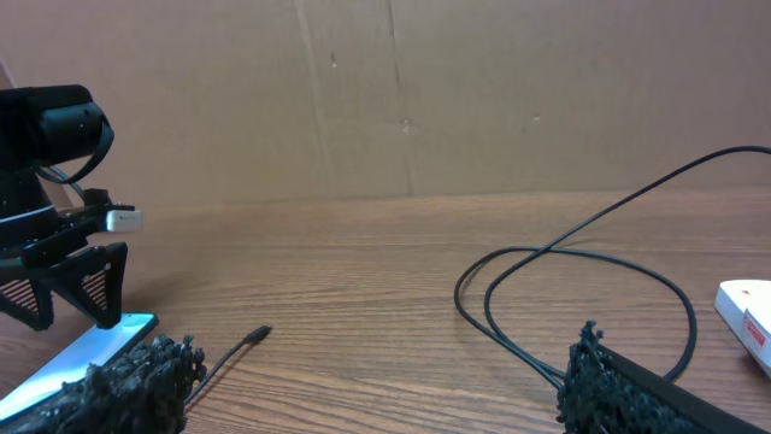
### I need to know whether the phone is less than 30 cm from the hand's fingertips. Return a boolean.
False

